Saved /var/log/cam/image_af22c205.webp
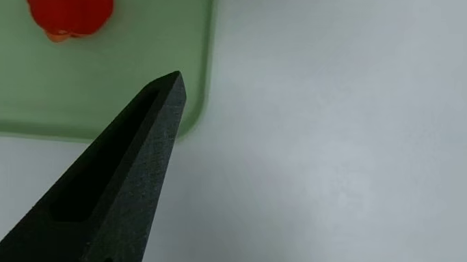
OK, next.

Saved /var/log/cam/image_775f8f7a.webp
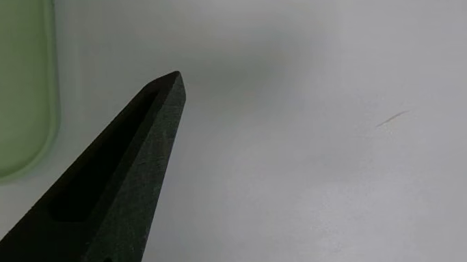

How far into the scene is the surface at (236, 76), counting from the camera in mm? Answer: It's about 276 mm away.
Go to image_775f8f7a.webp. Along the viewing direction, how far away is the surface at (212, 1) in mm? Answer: 275 mm.
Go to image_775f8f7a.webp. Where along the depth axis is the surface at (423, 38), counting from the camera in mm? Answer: It's 272 mm away.
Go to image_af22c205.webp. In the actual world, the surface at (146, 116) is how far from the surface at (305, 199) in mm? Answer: Just about 227 mm.
